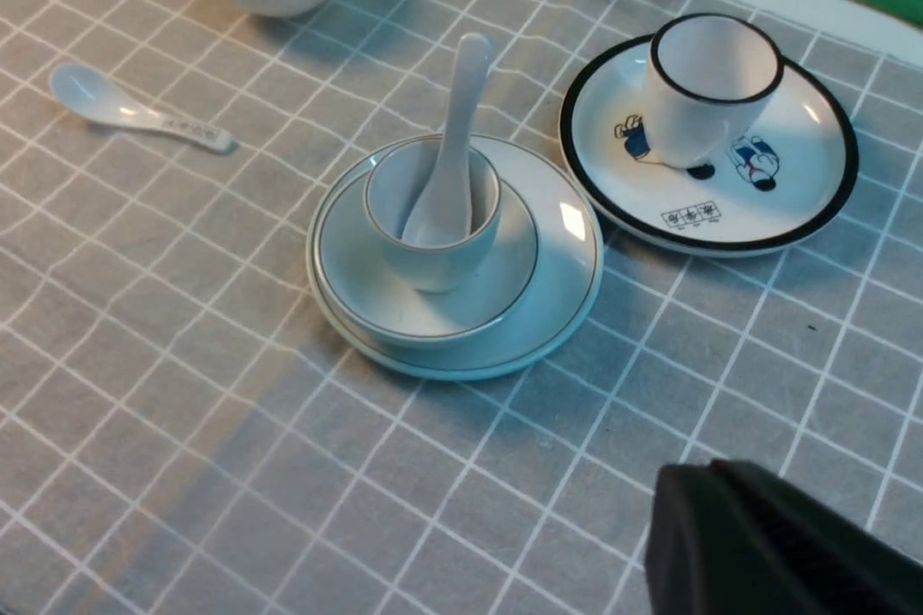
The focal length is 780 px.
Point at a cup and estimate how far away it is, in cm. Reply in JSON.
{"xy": [714, 67], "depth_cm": 48.5}
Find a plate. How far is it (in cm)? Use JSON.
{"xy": [734, 208], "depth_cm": 51.0}
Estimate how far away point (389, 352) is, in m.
0.448
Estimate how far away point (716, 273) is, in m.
0.493
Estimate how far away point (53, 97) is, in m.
0.578
